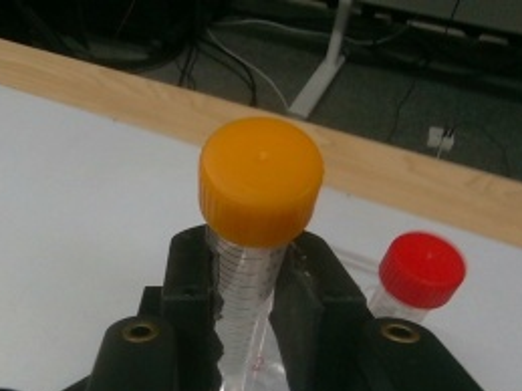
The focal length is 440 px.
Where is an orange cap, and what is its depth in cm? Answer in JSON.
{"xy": [261, 182], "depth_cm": 5.7}
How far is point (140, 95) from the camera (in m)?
0.43
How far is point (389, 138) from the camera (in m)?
1.36
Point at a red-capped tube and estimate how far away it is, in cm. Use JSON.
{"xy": [422, 271], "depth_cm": 11.9}
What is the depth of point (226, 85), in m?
1.56
